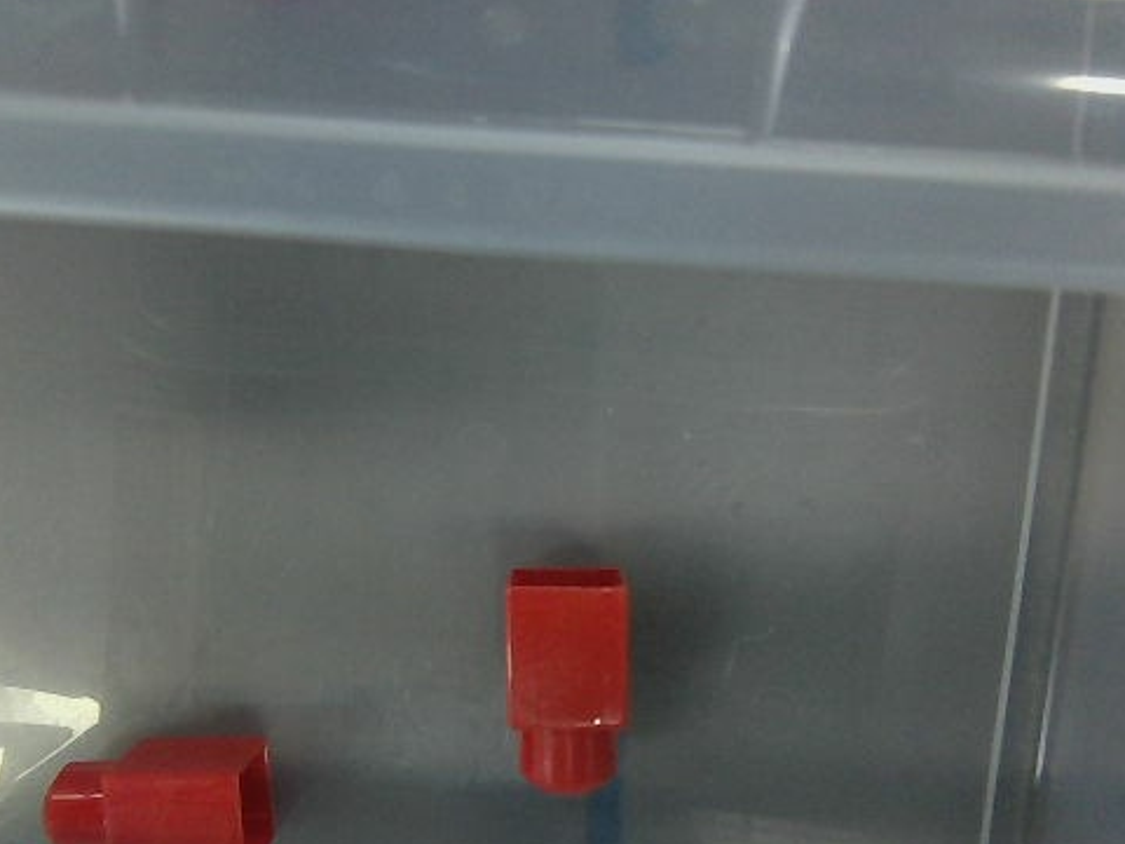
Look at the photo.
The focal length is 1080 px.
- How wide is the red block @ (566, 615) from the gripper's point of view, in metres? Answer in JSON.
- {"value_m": 0.029}
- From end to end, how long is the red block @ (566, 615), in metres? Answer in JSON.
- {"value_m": 0.059}
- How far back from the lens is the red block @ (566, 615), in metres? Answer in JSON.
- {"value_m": 0.271}
